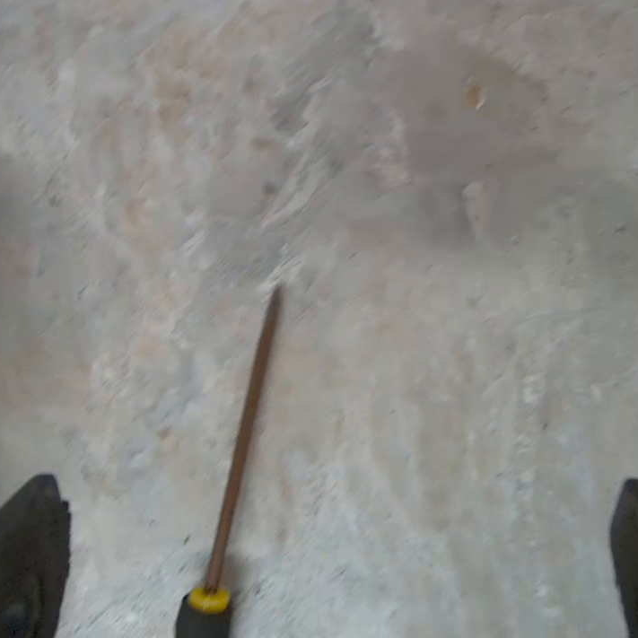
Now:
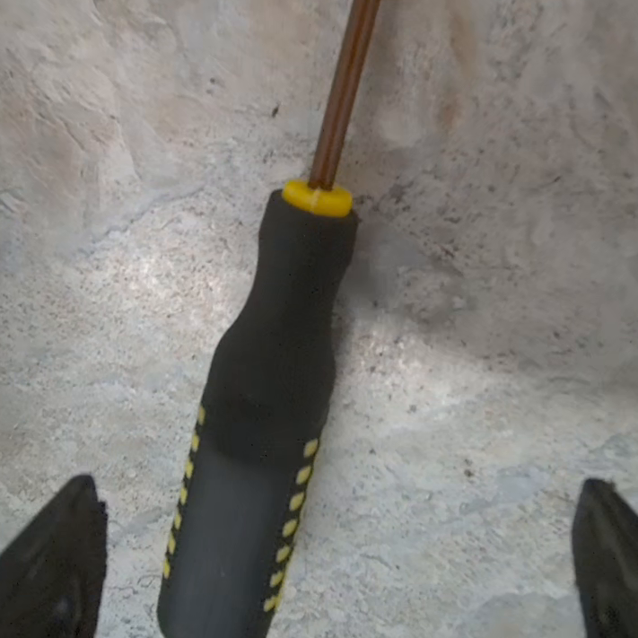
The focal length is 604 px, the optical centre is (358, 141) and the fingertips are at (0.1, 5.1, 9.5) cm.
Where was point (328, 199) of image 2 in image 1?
[214, 601]
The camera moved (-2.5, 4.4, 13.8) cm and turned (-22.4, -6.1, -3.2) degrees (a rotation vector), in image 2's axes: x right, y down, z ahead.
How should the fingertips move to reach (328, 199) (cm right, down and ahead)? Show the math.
Same point in image 1: (214, 601)
Lens distortion: small, but non-square pixels can throw off triangulation
Depth ≈ 11.3 cm
Right of the camera = (x - centre x) · depth / focal length = (328 - 358) · 11.3 / 604 = -0.6 cm
Down from the camera = (y - centre y) · depth / focal length = (199 - 141) · 11.3 / 604 = 1.1 cm
From the fingertips = (right, down, depth) - fingertips = (-0.6, 1.1, 11.3) - (0.1, 5.1, 9.5) = (-0.7, -4.0, 1.8) cm
Between the fingers? no
